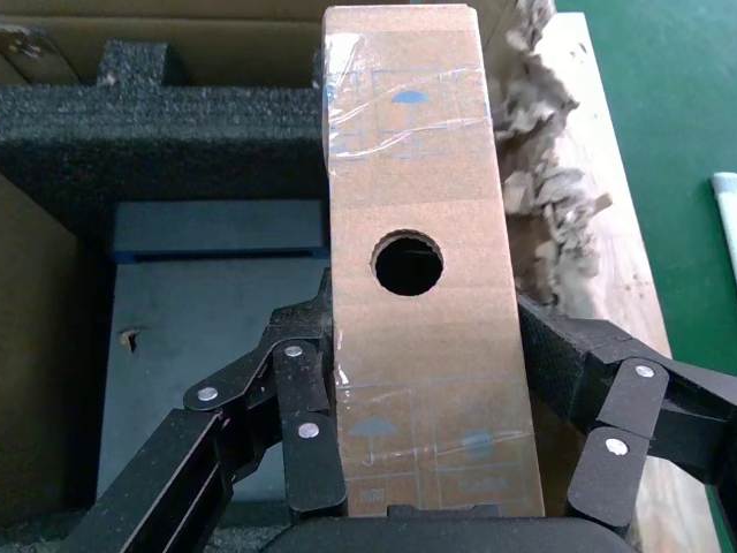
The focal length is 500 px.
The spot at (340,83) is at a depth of 14.5 cm.
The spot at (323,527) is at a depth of 6.7 cm.
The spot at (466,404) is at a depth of 12.1 cm.
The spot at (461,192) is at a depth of 13.6 cm.
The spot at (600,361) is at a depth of 10.8 cm.
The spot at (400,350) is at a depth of 12.4 cm.
